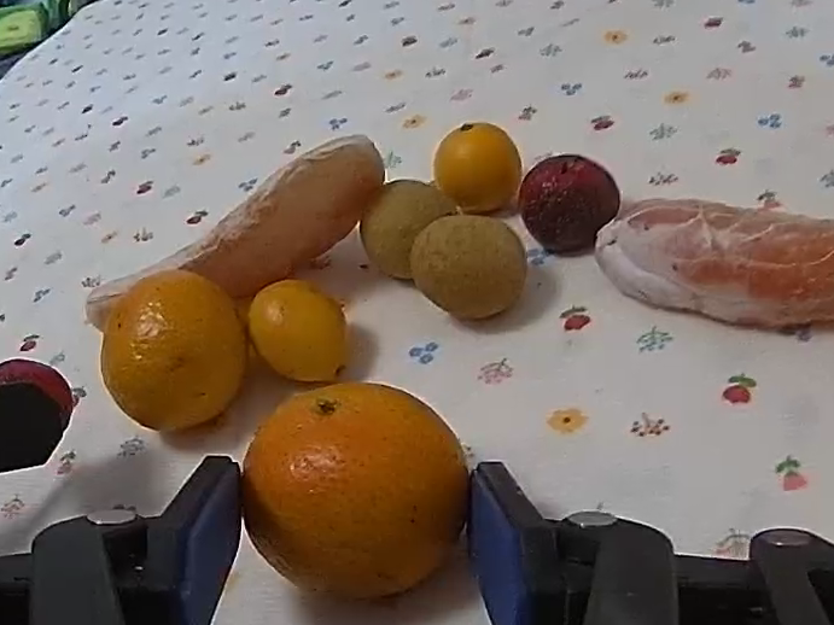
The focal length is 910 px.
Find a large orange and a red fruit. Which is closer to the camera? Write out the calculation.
Large orange: at (356, 477), depth: about 12.9 cm
Red fruit: at (571, 193), depth: about 22.0 cm
Depths: 12.9 < 22.0
Answer: large orange
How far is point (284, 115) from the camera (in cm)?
35.1
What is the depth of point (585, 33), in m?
0.32
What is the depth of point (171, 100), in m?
0.41
